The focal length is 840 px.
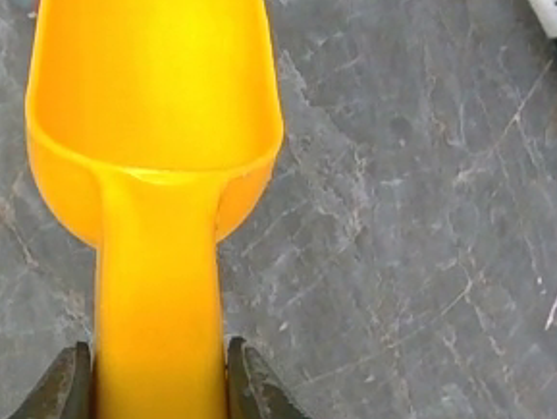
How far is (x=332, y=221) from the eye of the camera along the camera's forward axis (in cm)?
41.9

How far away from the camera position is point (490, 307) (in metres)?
0.461

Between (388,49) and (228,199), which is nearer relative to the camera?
(228,199)

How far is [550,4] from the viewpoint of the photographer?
420 mm

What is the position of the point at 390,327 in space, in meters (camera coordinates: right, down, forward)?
(0.056, 0.061, 0.437)

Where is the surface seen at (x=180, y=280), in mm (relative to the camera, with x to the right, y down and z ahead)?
(-18, 13, 147)

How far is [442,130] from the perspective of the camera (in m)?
0.440

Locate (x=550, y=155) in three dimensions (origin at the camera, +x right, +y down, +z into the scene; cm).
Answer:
(14.3, -2.8, 46.8)

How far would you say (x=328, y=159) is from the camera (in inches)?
16.38

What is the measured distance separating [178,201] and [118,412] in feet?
0.159

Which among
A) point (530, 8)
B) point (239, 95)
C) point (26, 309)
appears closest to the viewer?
point (239, 95)

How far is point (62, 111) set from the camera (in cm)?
18.0

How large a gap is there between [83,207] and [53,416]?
0.074 m

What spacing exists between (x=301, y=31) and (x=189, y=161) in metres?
0.243

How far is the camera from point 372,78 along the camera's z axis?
1.386 feet

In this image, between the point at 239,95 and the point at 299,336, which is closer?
the point at 239,95

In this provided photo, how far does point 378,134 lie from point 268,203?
67 millimetres

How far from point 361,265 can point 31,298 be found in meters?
0.165

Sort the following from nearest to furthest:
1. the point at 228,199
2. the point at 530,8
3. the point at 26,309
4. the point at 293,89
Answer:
the point at 228,199 → the point at 26,309 → the point at 293,89 → the point at 530,8

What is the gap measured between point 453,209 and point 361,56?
0.094 metres

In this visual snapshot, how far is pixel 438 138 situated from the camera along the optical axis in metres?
0.439

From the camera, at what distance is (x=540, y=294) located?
1.551 feet

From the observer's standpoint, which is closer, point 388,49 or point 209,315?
point 209,315
